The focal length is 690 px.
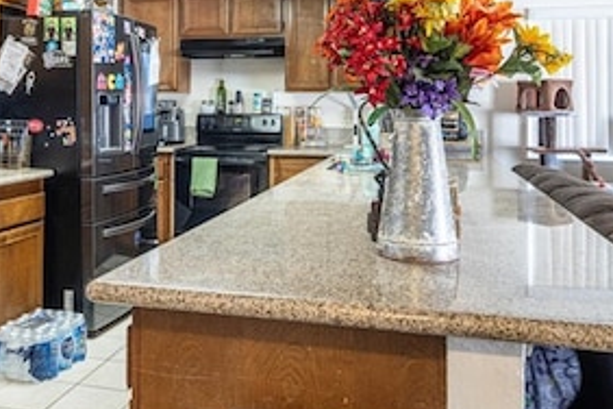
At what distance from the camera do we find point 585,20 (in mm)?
5542

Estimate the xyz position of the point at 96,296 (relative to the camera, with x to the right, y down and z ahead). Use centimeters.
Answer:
(-35, 15, 111)

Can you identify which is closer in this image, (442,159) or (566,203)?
(442,159)

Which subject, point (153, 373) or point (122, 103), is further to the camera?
point (122, 103)

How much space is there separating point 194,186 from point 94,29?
1833mm

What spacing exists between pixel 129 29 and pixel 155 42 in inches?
15.4

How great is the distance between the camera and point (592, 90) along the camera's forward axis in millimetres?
5586

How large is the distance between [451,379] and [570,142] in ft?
16.3

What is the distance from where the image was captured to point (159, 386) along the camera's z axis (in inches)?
46.0

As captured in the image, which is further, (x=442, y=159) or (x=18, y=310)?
(x=18, y=310)

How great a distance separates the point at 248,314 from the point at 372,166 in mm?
2109

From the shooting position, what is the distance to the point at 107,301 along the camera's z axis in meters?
1.09

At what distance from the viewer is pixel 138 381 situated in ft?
3.86

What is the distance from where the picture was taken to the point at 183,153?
519 cm

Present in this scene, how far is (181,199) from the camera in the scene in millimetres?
5179

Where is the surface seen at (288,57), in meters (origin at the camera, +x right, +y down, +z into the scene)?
(-0.17, -1.14, 5.34)

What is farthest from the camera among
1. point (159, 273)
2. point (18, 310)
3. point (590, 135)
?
point (590, 135)

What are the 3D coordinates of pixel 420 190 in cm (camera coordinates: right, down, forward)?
(21, -3, 133)

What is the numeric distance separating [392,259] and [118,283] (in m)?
0.53

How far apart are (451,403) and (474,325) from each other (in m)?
0.14

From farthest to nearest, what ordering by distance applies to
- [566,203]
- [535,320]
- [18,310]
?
[18,310]
[566,203]
[535,320]

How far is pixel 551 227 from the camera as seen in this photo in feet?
5.91

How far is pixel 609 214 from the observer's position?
1933 mm
